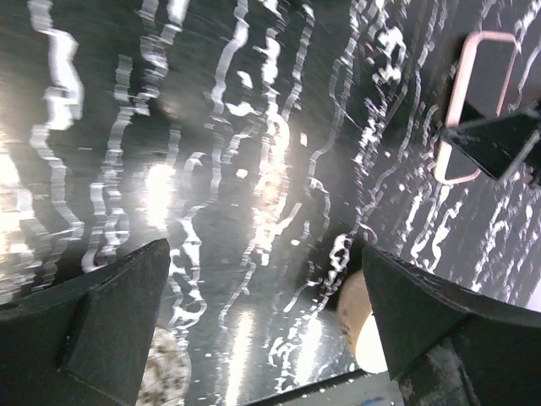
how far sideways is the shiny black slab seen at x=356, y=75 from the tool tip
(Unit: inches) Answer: Looks like 2.8 inches to the right.
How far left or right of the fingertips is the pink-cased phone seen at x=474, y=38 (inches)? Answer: Approximately 7.9 inches to the right.
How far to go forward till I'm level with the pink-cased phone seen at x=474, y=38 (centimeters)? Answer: That'd be 25.4 centimeters.
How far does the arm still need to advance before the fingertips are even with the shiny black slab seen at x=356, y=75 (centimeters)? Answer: 17.8 centimeters from the fingertips.
